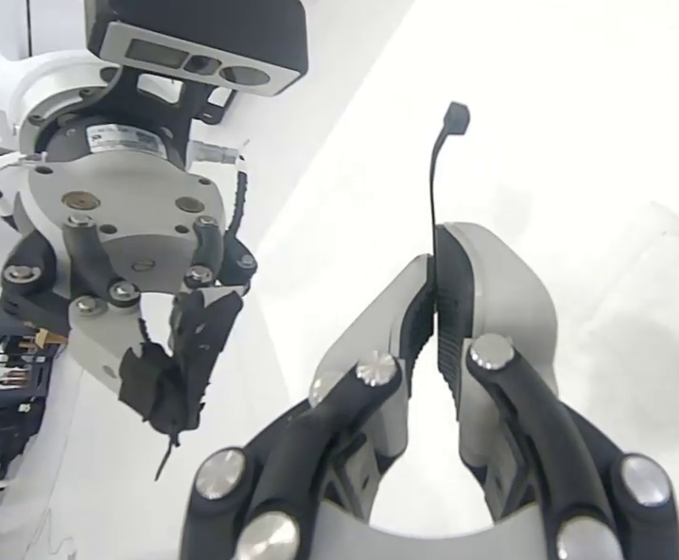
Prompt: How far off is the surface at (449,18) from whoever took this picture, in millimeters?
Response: About 433 millimeters

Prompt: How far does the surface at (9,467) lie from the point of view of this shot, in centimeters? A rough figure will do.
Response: About 500 centimeters

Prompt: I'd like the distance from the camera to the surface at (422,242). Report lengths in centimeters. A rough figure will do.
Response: About 40 centimeters

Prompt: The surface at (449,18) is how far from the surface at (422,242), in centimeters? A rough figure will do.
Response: About 26 centimeters

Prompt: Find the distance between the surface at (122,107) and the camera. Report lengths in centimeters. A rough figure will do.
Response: About 23 centimeters

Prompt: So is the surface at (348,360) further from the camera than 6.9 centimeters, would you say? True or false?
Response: True

